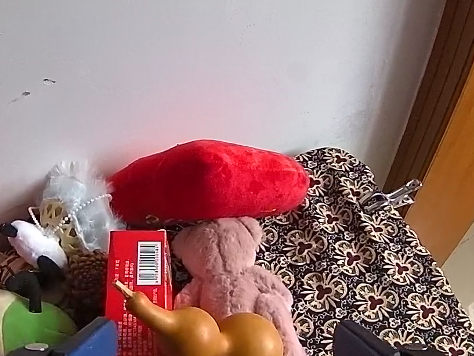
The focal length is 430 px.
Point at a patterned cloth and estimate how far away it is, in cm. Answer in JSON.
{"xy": [363, 282], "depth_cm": 41.0}
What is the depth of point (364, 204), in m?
0.462
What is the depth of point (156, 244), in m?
0.331
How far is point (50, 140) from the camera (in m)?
0.365
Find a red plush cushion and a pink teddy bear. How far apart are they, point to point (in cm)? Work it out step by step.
Red plush cushion: at (213, 184), depth ≈ 34.6 cm
Pink teddy bear: at (236, 282), depth ≈ 36.1 cm
Gap in the image plane ≈ 8.3 cm
Depth gap = 36.1 − 34.6 = 1.5 cm
Distance = √(gap in the image plane² + depth gap²) = √(8.3² + 1.5²) = 8.4 cm
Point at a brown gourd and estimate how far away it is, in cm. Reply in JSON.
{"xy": [217, 335], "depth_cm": 28.0}
